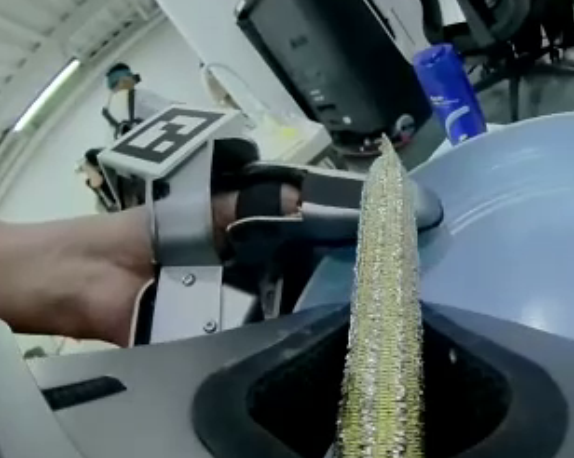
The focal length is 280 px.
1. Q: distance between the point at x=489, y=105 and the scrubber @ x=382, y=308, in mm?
About 1397 mm.
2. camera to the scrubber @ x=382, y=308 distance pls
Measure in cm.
Roughly 8.3 cm.
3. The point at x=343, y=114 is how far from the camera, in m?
I'd estimate 1.327 m.
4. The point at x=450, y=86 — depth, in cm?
It's roughly 23.0 cm from the lens.
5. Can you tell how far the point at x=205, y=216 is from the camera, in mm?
The camera is 116 mm from the point at x=205, y=216.
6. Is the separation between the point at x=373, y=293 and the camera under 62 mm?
no
